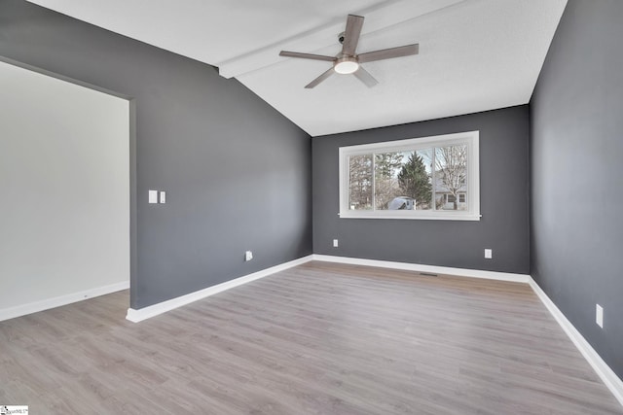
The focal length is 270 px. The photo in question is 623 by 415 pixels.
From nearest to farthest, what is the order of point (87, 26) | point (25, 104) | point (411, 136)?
point (87, 26)
point (25, 104)
point (411, 136)

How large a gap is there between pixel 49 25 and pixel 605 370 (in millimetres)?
4467

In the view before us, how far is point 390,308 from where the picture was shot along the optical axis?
2789mm

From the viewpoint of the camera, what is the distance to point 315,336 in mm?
2211

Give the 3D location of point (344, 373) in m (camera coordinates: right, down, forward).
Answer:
(0.21, 1.06, 1.72)

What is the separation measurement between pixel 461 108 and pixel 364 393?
12.5 feet

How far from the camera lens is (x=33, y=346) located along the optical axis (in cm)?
207

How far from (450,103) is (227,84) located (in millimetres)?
2996

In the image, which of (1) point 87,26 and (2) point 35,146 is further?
(2) point 35,146

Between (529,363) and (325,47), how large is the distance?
312cm

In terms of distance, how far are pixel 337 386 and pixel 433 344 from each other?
907 millimetres

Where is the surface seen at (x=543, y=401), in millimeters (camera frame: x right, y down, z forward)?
(1246, 1045, 1448)

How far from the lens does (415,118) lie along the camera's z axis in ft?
13.7

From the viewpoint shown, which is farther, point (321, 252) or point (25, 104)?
point (321, 252)

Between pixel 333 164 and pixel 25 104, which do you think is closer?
pixel 25 104

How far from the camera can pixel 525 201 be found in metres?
3.64

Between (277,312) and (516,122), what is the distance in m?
3.94

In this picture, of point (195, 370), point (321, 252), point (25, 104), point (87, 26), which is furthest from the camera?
point (321, 252)

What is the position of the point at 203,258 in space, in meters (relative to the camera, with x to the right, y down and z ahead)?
(-1.28, 0.60, 3.22)

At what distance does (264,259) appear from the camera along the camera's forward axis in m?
4.12

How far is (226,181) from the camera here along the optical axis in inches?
139

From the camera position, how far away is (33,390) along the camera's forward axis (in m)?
1.58

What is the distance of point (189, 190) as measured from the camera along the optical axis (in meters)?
3.06
